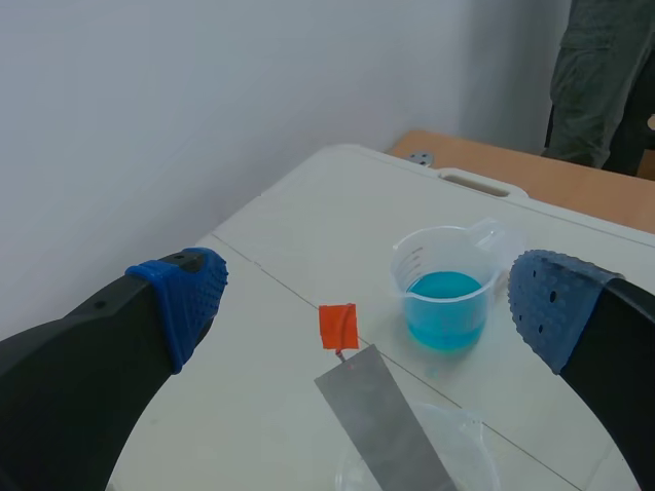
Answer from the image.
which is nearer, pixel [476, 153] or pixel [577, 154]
Pixel [476, 153].
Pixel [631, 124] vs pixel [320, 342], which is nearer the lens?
Pixel [320, 342].
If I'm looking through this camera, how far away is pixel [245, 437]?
~362 mm.
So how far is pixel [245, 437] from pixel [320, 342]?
~113 mm.
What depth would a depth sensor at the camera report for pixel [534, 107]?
~1607 mm.
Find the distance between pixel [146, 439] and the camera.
~383 mm.
